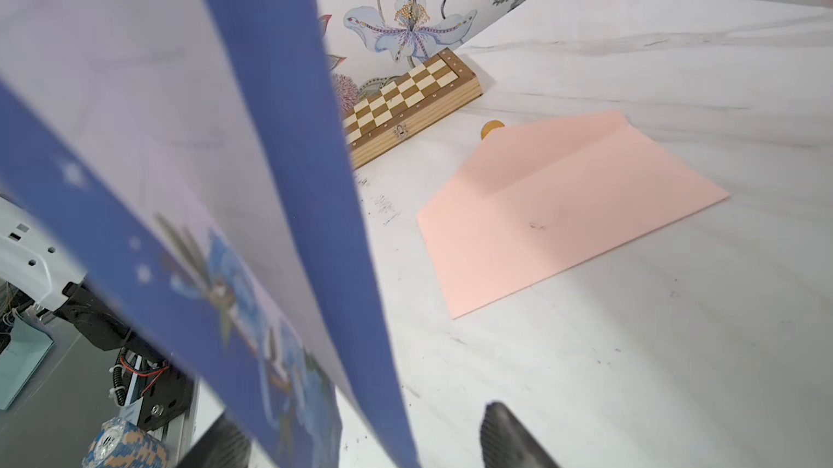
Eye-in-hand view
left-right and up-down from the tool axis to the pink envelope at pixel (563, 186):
183 mm to the right and 39 mm down
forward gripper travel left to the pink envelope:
256 mm
